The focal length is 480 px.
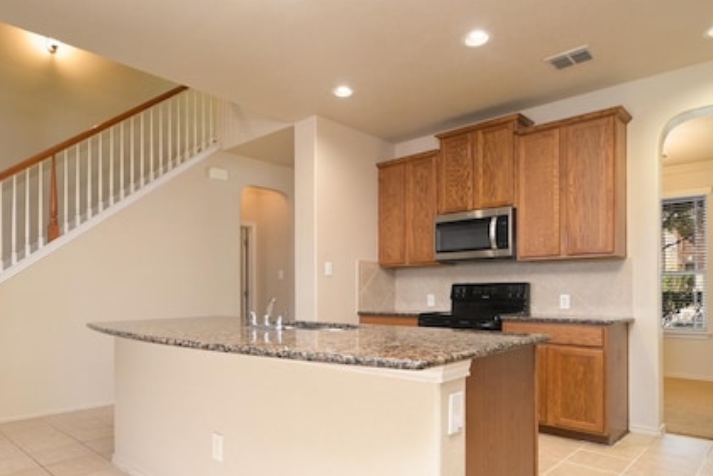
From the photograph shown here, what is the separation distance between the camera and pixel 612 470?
2.90m

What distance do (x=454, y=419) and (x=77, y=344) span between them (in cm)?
421

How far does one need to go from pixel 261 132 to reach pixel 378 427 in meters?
4.06

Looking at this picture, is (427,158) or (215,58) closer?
(215,58)

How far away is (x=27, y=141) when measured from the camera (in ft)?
17.4

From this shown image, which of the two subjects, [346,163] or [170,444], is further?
[346,163]

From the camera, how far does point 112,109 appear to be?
606 centimetres

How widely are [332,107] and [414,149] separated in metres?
1.25

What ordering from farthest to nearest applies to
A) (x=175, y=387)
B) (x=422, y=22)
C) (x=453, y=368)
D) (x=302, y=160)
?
(x=302, y=160) > (x=422, y=22) > (x=175, y=387) > (x=453, y=368)

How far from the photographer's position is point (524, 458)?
1.97m

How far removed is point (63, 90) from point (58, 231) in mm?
1995

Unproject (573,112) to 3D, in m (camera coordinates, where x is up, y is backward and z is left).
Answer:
(1.02, -4.22, -1.81)

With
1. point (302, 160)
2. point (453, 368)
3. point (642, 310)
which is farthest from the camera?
point (302, 160)

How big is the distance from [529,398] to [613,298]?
231 cm

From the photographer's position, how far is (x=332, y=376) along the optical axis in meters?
1.73

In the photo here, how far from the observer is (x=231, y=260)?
5.80m

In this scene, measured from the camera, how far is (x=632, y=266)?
151 inches

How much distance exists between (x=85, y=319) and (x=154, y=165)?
204cm

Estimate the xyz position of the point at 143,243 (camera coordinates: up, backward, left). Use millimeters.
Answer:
(-66, -5006, 2219)

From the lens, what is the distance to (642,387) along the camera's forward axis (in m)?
3.69

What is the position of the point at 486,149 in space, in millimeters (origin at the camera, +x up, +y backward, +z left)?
(746, -4339, -1130)

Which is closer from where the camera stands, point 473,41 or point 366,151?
point 473,41

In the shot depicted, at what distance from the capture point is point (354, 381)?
5.46 ft
